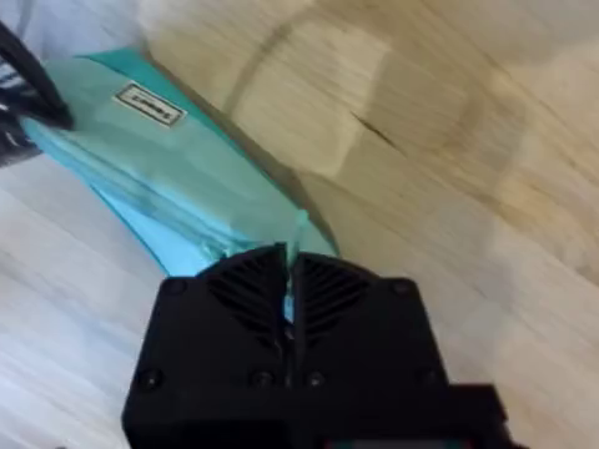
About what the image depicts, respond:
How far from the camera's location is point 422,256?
0.294 meters

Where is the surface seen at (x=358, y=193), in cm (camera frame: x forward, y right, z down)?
(28.4, 3.7, -1.9)

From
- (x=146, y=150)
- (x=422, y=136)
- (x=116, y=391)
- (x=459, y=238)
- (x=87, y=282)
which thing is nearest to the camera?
(x=146, y=150)

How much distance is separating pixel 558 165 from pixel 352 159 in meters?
0.116

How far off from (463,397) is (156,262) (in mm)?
253

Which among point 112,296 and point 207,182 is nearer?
point 207,182

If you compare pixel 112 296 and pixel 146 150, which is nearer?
pixel 146 150

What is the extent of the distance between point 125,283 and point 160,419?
25.1 cm

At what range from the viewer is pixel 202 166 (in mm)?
230

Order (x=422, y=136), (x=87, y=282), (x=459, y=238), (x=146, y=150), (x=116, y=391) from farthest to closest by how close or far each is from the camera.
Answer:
(x=116, y=391)
(x=87, y=282)
(x=459, y=238)
(x=422, y=136)
(x=146, y=150)

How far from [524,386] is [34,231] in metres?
0.361

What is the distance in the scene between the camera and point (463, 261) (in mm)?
292

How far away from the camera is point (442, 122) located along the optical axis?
0.863 ft

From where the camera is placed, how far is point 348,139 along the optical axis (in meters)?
0.272

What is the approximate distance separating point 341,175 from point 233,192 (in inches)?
3.19

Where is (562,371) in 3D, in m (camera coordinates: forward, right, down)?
(0.313, 0.175, 0.098)

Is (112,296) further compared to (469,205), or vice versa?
(112,296)

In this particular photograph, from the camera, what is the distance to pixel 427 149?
26.9 centimetres

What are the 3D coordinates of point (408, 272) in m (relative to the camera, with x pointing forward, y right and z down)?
(0.299, 0.071, 0.031)

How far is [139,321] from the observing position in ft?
1.117

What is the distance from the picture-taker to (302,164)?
281mm

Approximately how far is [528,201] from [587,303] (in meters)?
0.080

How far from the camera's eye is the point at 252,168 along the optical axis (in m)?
0.239
